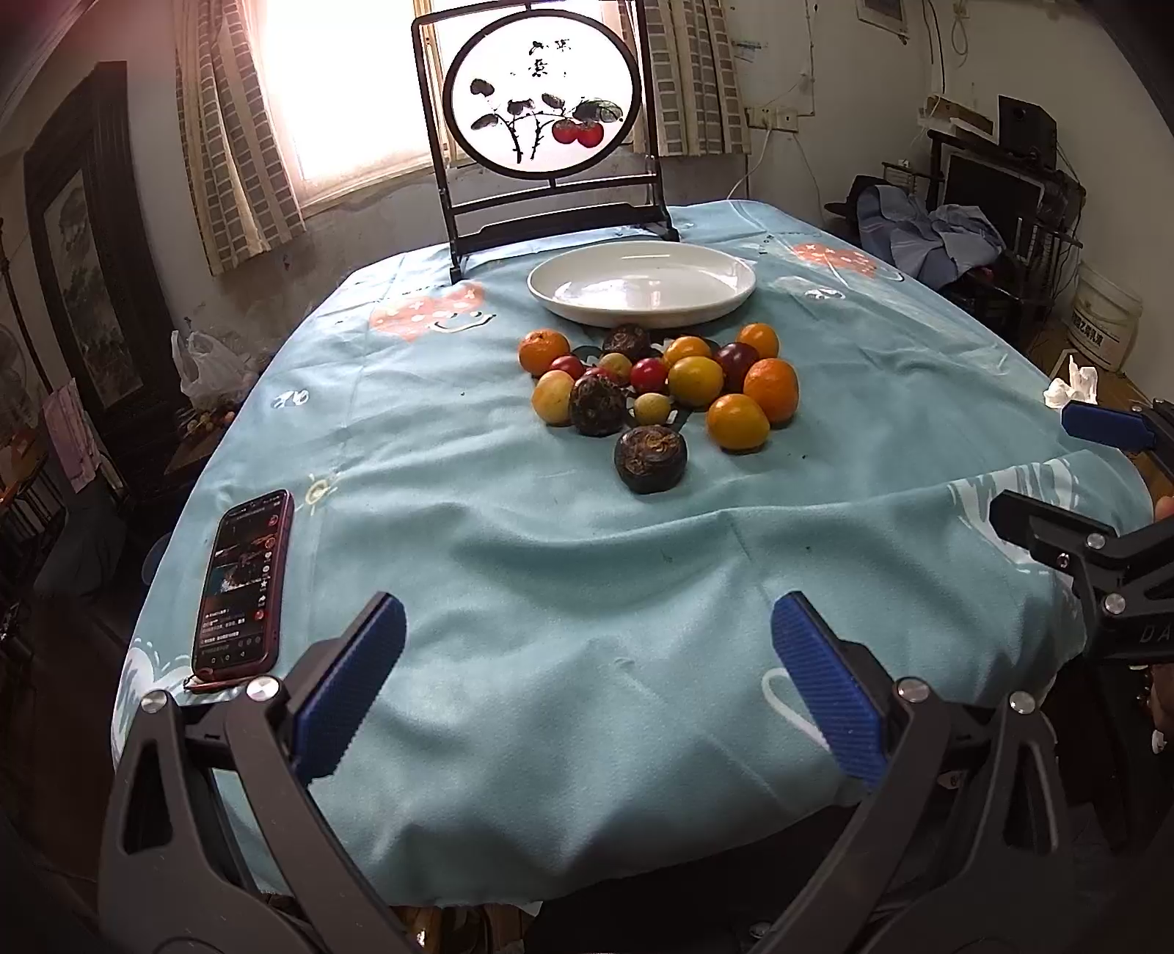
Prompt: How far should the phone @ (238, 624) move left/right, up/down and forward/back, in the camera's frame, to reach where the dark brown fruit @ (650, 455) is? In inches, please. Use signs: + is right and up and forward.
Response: 10.3, 4.3, 2.1

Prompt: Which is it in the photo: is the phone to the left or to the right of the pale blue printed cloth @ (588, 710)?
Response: left

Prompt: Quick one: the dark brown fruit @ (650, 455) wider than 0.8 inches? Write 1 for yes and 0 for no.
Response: 1

